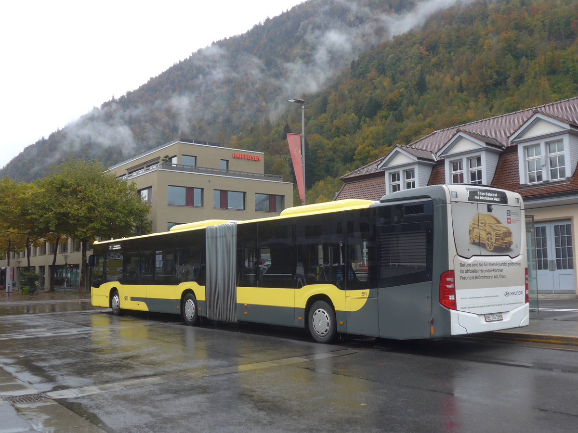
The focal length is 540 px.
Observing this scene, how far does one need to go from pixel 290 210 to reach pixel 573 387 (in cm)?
758

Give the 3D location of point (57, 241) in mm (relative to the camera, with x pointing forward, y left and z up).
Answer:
(46156, 19964, -2135)

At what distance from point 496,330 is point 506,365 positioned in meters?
1.43

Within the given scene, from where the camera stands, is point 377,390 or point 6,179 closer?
point 377,390

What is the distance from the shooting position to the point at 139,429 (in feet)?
18.2

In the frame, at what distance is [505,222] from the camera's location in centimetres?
1045

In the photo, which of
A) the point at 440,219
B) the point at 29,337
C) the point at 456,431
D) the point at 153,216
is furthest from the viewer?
the point at 153,216

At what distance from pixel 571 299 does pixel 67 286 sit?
52.7m

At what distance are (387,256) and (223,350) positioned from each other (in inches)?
151

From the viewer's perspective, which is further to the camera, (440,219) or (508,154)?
(508,154)

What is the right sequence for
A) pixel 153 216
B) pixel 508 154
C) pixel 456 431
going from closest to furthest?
pixel 456 431 < pixel 508 154 < pixel 153 216

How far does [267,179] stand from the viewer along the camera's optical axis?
174 ft

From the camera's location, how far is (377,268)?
10578 mm

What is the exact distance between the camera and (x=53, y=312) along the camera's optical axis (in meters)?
23.3

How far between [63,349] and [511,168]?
17291mm

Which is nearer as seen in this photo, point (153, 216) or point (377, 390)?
point (377, 390)

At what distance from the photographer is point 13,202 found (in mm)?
44781

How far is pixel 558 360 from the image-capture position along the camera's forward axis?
8930 millimetres

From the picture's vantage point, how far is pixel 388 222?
10.4m

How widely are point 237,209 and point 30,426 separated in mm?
44553

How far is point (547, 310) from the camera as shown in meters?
15.8

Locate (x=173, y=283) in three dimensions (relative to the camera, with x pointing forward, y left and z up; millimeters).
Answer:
(17375, 3738, -2177)

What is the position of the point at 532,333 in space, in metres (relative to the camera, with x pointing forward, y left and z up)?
(11.12, -5.05, -2.42)
